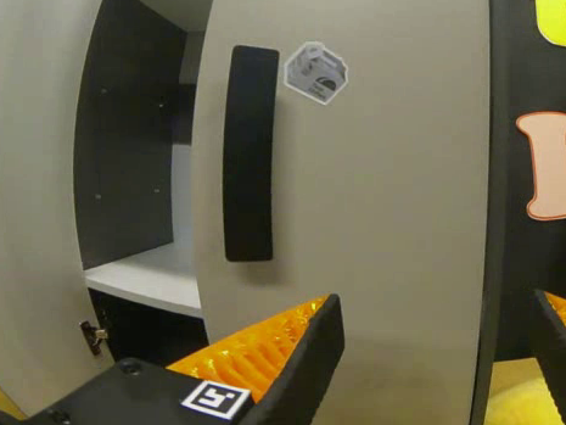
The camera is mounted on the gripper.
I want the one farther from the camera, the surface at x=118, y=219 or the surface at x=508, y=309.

the surface at x=508, y=309

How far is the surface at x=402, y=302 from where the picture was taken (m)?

0.317 meters

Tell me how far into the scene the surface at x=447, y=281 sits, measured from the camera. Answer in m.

0.315 meters

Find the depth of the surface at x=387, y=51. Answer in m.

0.271 meters

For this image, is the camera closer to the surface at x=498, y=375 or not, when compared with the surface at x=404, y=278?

no

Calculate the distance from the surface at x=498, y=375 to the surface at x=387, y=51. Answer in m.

0.874 meters

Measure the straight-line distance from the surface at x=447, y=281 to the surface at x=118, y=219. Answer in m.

0.461 meters

